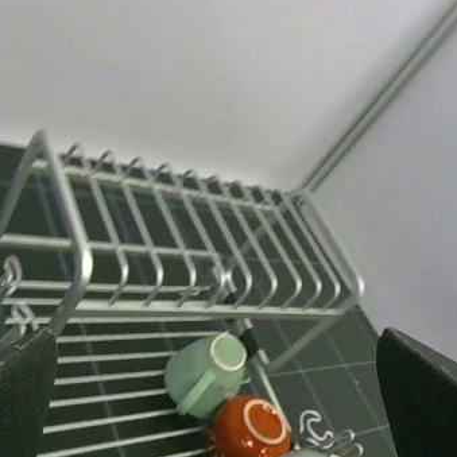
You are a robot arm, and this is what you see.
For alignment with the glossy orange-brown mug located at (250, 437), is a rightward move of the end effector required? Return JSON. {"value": true}
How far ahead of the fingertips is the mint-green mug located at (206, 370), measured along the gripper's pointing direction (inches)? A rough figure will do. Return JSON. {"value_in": 8}
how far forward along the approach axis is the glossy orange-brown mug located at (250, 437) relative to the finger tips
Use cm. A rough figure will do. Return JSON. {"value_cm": 13}
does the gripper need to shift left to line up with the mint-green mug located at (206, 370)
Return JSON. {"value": true}
